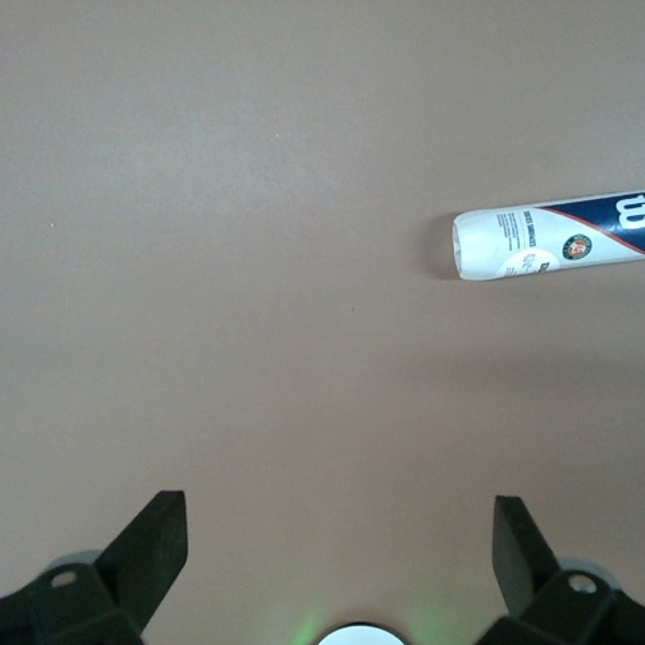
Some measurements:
Question: how much distance between gripper fingers and the can at x=561, y=238
(Unit: centimeters) Roughly is fine. Number only.
Answer: 44

